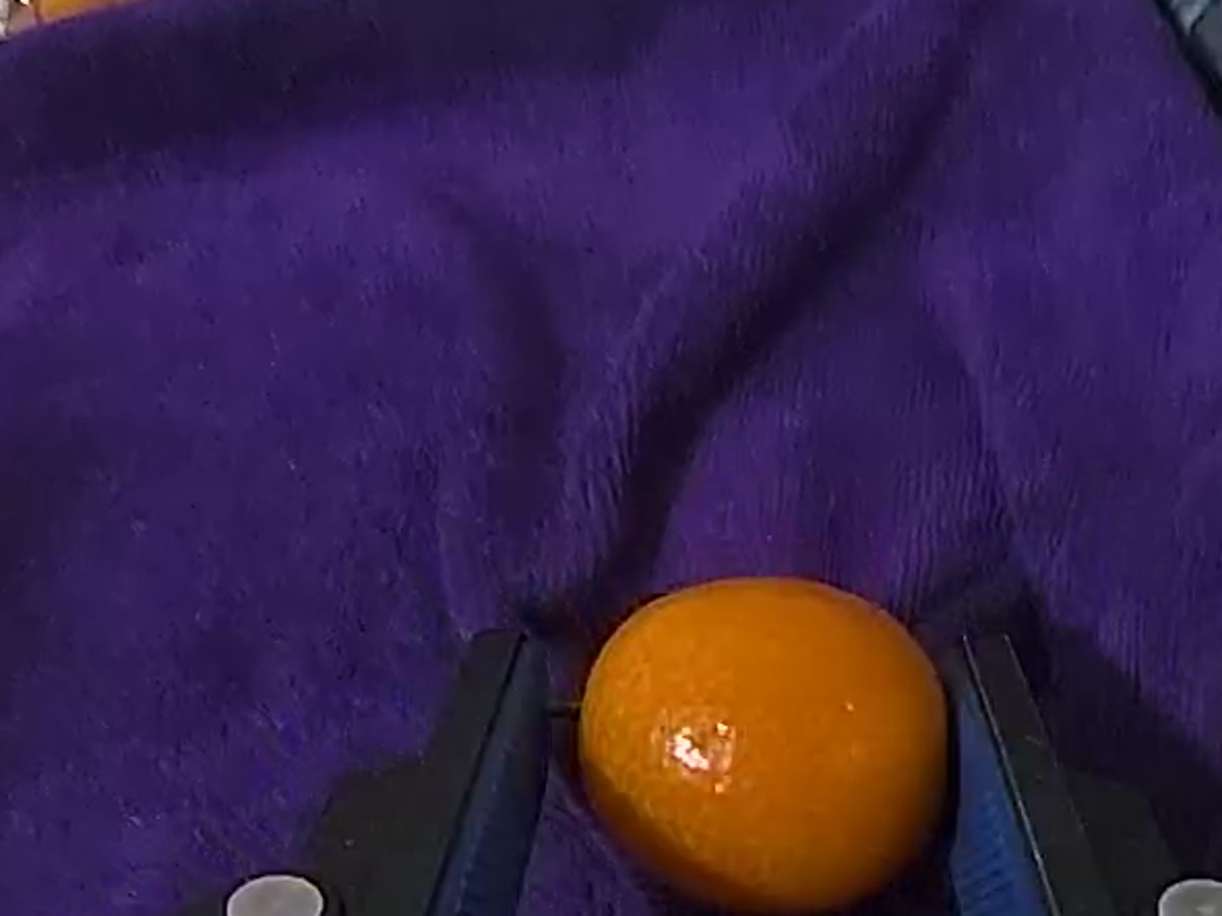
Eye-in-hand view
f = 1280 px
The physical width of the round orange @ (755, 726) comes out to 3.3 centimeters.
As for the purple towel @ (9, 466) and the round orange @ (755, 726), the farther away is the purple towel.
